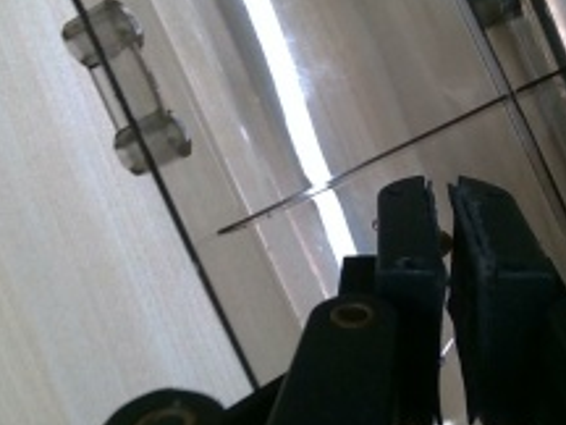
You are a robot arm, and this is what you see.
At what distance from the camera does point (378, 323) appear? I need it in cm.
6.8 cm
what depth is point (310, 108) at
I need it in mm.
159 mm
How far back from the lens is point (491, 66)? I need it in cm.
14.7 cm
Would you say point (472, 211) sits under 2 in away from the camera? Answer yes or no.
no
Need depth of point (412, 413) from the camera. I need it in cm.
7.6 cm
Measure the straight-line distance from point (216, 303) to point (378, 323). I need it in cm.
10.7 cm
